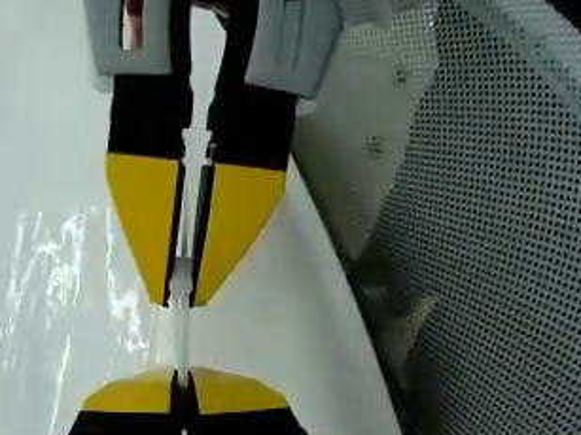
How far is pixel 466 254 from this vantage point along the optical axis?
0.708 ft

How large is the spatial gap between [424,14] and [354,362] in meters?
0.21

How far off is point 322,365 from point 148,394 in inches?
5.94

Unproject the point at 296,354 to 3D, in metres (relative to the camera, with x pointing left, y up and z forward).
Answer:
(-0.007, -0.080, 0.228)

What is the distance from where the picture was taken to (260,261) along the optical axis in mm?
255

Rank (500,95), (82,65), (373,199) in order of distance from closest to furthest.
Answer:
(500,95) < (373,199) < (82,65)

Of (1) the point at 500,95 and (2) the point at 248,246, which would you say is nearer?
(2) the point at 248,246

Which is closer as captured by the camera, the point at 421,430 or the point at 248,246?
the point at 248,246

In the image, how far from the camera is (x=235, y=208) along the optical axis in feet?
0.39

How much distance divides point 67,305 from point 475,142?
10.79 inches

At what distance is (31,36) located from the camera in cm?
39.5

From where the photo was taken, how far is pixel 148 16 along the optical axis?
98 millimetres

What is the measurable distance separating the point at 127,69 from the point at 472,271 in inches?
7.97

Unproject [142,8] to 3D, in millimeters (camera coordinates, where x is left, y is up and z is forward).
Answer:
(41, 62, 101)

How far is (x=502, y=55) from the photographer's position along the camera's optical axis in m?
0.18

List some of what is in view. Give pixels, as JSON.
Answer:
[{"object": "clear plastic zip bag", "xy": [65, 275]}]

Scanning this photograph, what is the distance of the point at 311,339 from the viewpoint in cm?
23.2

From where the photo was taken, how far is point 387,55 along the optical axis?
0.792ft
